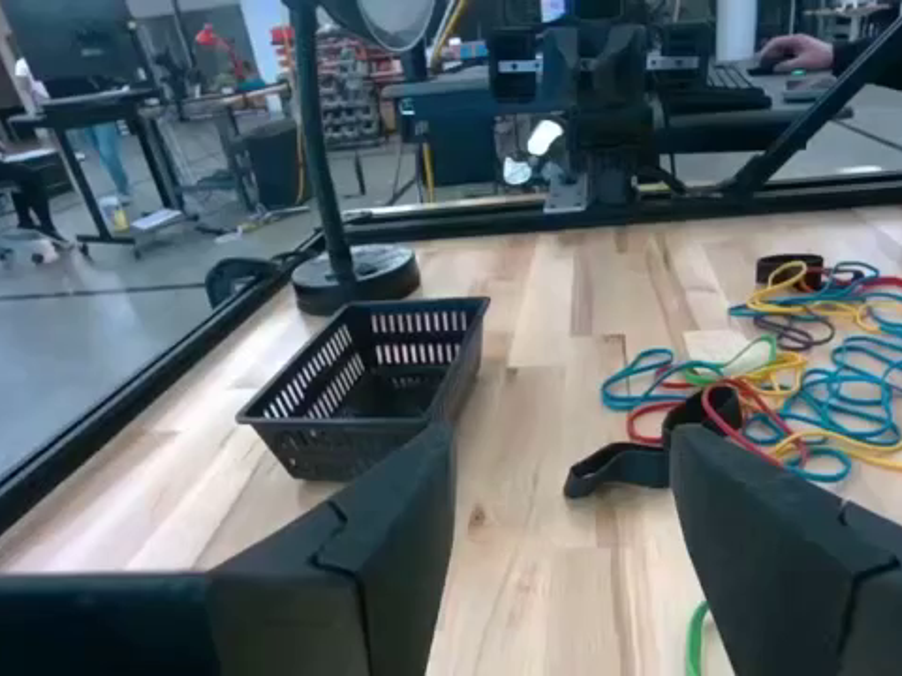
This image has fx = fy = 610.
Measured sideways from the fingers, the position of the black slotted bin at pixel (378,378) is 0.117 metres left.
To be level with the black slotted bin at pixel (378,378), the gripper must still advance 0.351 metres.
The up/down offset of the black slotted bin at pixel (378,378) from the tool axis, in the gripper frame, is 0.136 metres down.
